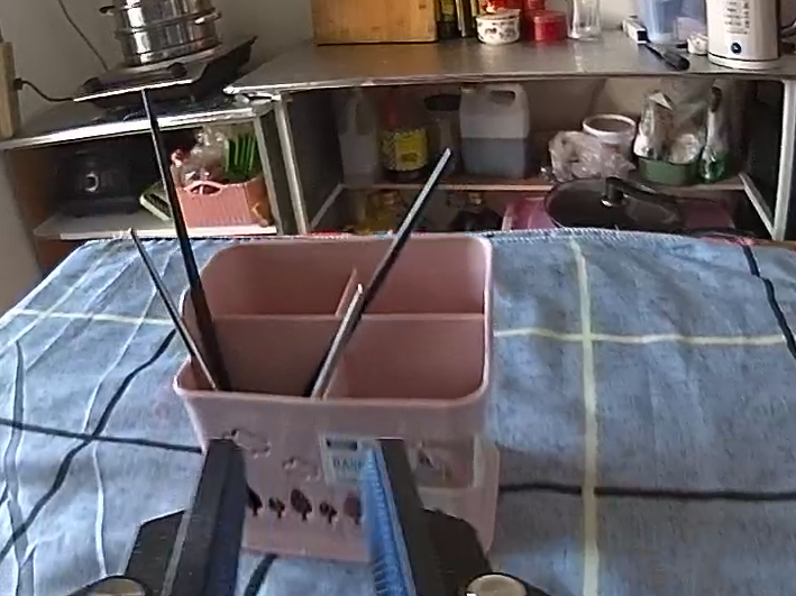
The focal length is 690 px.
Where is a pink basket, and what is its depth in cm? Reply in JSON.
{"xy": [412, 378], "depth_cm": 32.9}
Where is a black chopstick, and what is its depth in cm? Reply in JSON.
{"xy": [200, 302], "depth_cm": 34.7}
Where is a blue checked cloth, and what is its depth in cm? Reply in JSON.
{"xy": [698, 424], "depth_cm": 36.6}
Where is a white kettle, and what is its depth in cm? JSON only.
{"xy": [749, 39], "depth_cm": 96.4}
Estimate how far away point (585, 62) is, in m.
1.18
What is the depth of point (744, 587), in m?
0.26
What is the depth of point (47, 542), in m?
0.38
